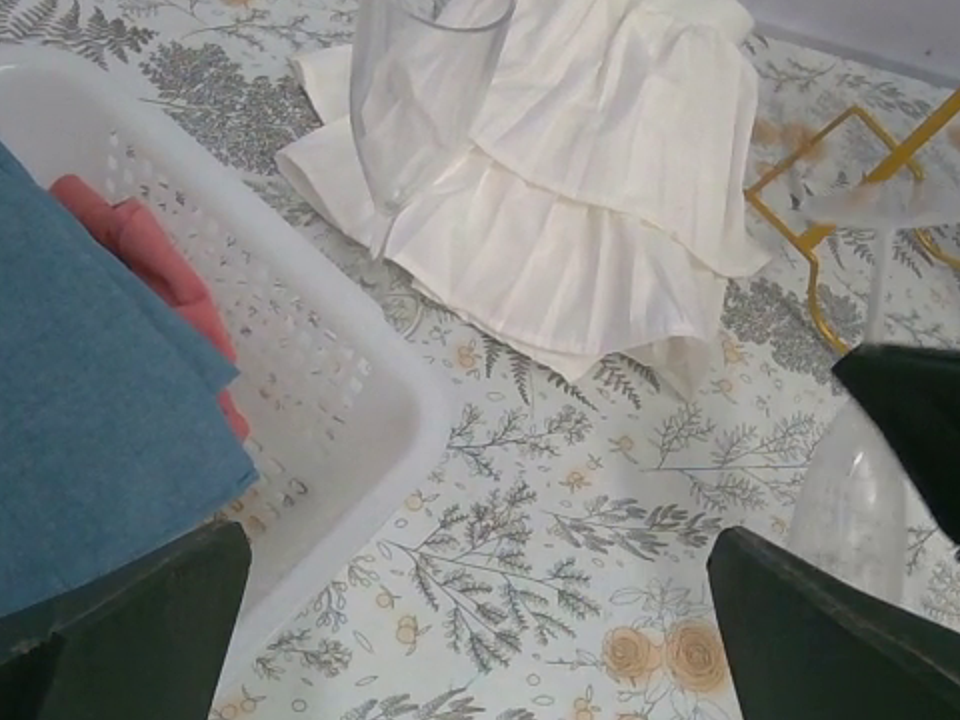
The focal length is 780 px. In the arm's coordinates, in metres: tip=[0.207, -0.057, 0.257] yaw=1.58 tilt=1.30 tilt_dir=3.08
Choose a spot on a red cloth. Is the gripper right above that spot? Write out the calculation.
Red cloth: pixel (127, 227)
Going straight down, the gripper lands at: (338, 688)
Gap right in the picture ≈ -0.116 m
Gap up in the picture ≈ 0.184 m
Picture right, in the arm's axes = (cos(yaw), sin(yaw)) = (cos(1.58), sin(1.58)) = (-0.009, 1.000)
Picture up, in the arm's axes = (-sin(yaw), cos(yaw)) = (-1.000, -0.009)
Move = gap right · picture right + gap up · picture up = -0.116 · (-0.009, 1.000) + 0.184 · (-1.000, -0.009) = (-0.183, -0.118) m
New position = tip + move = (0.207, -0.057) + (-0.183, -0.118) = (0.024, -0.175) m
Length of the move = √((-0.183)² + (-0.118)²) = 0.218 m
Lined up (within 0.02 m)? 0.218 ≥ 0.02, so no
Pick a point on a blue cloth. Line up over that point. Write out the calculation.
Blue cloth: pixel (37, 435)
Going straight down, the gripper lands at: (338, 688)
Gap right in the picture ≈ -0.128 m
Gap up in the picture ≈ 0.078 m
Picture right, in the arm's axes = (cos(yaw), sin(yaw)) = (cos(1.58), sin(1.58)) = (-0.009, 1.000)
Picture up, in the arm's axes = (-sin(yaw), cos(yaw)) = (-1.000, -0.009)
Move = gap right · picture right + gap up · picture up = -0.128 · (-0.009, 1.000) + 0.078 · (-1.000, -0.009) = (-0.077, -0.129) m
New position = tip + move = (0.207, -0.057) + (-0.077, -0.129) = (0.130, -0.186) m
Length of the move = √((-0.077)² + (-0.129)²) = 0.150 m
Lined up before moving (within 0.02 m)? 0.150 ≥ 0.02, so no
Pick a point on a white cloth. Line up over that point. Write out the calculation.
White cloth: pixel (585, 235)
Going straight down, the gripper lands at: (338, 688)
Gap right in the picture ≈ 0.122 m
Gap up in the picture ≈ 0.262 m
Picture right, in the arm's axes = (cos(yaw), sin(yaw)) = (cos(1.58), sin(1.58)) = (-0.009, 1.000)
Picture up, in the arm's axes = (-sin(yaw), cos(yaw)) = (-1.000, -0.009)
Move = gap right · picture right + gap up · picture up = 0.122 · (-0.009, 1.000) + 0.262 · (-1.000, -0.009) = (-0.263, 0.120) m
New position = tip + move = (0.207, -0.057) + (-0.263, 0.120) = (-0.056, 0.063) m
Length of the move = √((-0.263)² + 0.120²) = 0.289 m
Lined up before moving (within 0.02 m)? 0.289 ≥ 0.02, so no
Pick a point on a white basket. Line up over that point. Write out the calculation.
White basket: pixel (345, 407)
Going straight down, the gripper lands at: (338, 688)
Gap right in the picture ≈ -0.013 m
Gap up in the picture ≈ 0.115 m
Picture right, in the arm's axes = (cos(yaw), sin(yaw)) = (cos(1.58), sin(1.58)) = (-0.009, 1.000)
Picture up, in the arm's axes = (-sin(yaw), cos(yaw)) = (-1.000, -0.009)
Move = gap right · picture right + gap up · picture up = -0.013 · (-0.009, 1.000) + 0.115 · (-1.000, -0.009) = (-0.115, -0.014) m
New position = tip + move = (0.207, -0.057) + (-0.115, -0.014) = (0.092, -0.071) m
Length of the move = √((-0.115)² + (-0.014)²) = 0.116 m
Lined up before moving (within 0.02 m)? 0.116 ≥ 0.02, so no
